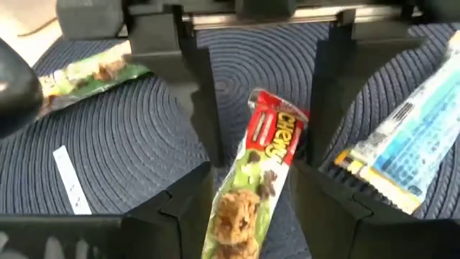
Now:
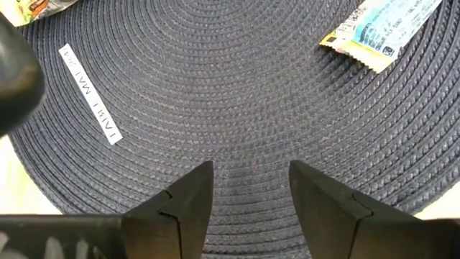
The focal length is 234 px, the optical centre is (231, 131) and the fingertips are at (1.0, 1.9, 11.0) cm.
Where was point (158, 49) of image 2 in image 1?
[159, 158]
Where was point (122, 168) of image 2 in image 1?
out of view
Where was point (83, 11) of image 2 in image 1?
[85, 112]
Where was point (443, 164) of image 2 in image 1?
out of view
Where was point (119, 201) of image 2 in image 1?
out of view
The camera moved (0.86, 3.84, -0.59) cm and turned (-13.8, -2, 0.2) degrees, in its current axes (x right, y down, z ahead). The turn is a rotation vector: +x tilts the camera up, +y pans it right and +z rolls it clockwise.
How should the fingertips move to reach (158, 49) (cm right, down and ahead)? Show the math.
In image 1: (159, 158)
Lens distortion: small
With the camera's turn undone = (159, 158) rotated by (13.8, 2, -0.2) degrees = (168, 102)
Disparity in y = 102 − 49 = 53 px
Pixels from centre = 102 − 131 = -29 px
Depth = (focal length × move down − pixels from centre × move ahead) / disparity = (234 × 3.84 − (-29) × (-0.59)) / 53 = (898.56 − 17.11) / 53 = 881.45 / 53 = 16.6 cm
Right of the camera = (x − centre x) × depth / focal length = (158 − 231) × 16.6 / 234 = -5.2 cm
Down from the camera = (y − centre y) × depth / focal length = (49 − 131) × 16.6 / 234 = -5.8 cm
From the fingertips = (right, down, depth) − fingertips = (-5.2, -5.8, 16.6) − (1.0, 1.9, 11.0) = (-6.2, -7.7, 5.6) cm
Between the fingers? no
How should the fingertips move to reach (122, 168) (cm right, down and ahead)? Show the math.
In image 1: out of view, so can't triangulate
Estimated depth ≈ 14.9 cm
Right of the camera = (x − centre x) × depth / focal length = (122 − 231) × 14.9 / 234 = -6.9 cm
Down from the camera = (y − centre y) × depth / focal length = (168 − 131) × 14.9 / 234 = 2.4 cm
From the fingertips = (right, down, depth) − fingertips = (-6.9, 2.4, 14.9) − (1.0, 1.9, 11.0) = (-7.9, 0.5, 3.9) cm
Between the fingers? no
